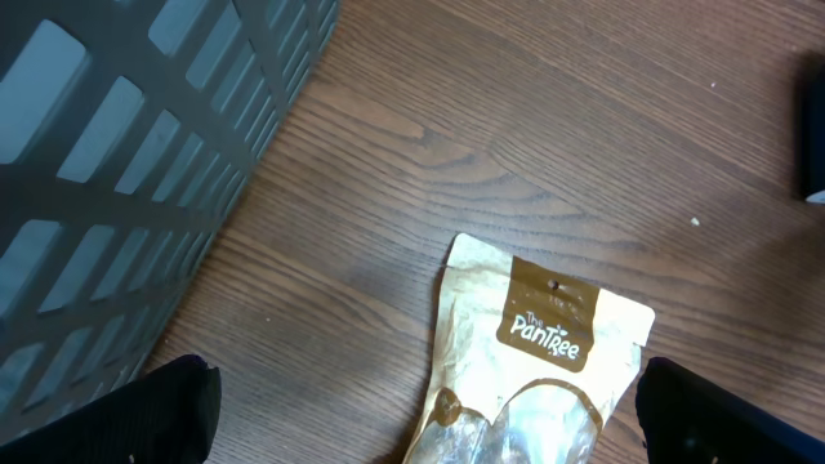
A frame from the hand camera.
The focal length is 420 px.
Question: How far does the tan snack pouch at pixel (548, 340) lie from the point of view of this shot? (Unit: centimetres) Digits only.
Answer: 27.8

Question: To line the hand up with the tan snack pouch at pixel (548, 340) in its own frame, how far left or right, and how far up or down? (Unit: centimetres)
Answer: right 8.9; down 11.4

